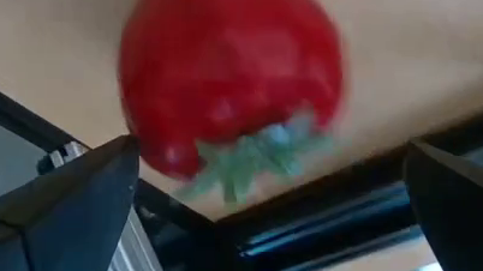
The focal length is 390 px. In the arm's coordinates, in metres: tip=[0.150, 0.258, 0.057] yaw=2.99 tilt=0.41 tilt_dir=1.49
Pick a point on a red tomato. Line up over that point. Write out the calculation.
Red tomato: at (230, 53)
Going straight down, the gripper lands at: (275, 148)
Gap right in the image ≈ -0.013 m
Gap up in the image ≈ 0.024 m
Image right, in the arm's axes = (cos(yaw), sin(yaw)) = (cos(2.99), sin(2.99)) = (-0.989, 0.151)
Image up, in the arm's axes = (-sin(yaw), cos(yaw)) = (-0.151, -0.989)
Move = gap right * image right + gap up * image up = -0.013 * (-0.989, 0.151) + 0.024 * (-0.151, -0.989) = (0.009, -0.026) m
Target = tip + move = (0.150, 0.258) + (0.009, -0.026) = (0.159, 0.232) m
Length of the move = sqrt(0.009^2 + (-0.026)^2) = 0.028 m
Lined up before moving (within 0.02 m)? 0.028 >= 0.02, so no
